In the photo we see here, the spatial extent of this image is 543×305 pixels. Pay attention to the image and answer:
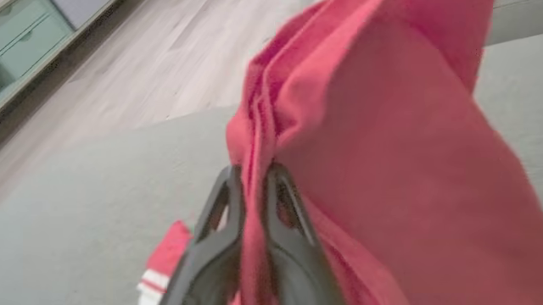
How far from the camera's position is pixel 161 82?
5.383 ft

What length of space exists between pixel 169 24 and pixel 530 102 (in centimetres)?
209.6

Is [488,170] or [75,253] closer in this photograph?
[488,170]

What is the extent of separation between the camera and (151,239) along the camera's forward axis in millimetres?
352

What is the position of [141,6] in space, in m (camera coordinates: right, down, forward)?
(-0.875, -0.983, 2.735)

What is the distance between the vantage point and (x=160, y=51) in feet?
6.305

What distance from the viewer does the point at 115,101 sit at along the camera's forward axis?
1.709 m

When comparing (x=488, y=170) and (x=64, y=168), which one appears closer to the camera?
(x=488, y=170)

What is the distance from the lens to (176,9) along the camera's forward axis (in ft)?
7.541

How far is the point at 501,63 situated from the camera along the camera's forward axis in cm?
34.1

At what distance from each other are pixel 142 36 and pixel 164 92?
0.858 metres

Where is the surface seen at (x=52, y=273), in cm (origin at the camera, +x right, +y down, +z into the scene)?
(-20.8, 11.5, 38.6)

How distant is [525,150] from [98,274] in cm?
33.4

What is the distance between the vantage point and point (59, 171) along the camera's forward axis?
0.563 metres

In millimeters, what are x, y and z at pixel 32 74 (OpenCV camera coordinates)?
(-1213, -394, 2041)

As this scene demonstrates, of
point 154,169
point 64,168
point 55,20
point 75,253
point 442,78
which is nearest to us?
point 442,78

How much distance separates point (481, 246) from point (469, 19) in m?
0.071

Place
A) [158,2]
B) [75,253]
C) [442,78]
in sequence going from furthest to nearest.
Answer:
[158,2]
[75,253]
[442,78]

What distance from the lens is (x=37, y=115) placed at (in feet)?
6.637

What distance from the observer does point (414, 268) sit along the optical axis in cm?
12.8

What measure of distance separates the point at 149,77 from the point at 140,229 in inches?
58.05

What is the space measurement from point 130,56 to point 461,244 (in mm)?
2148
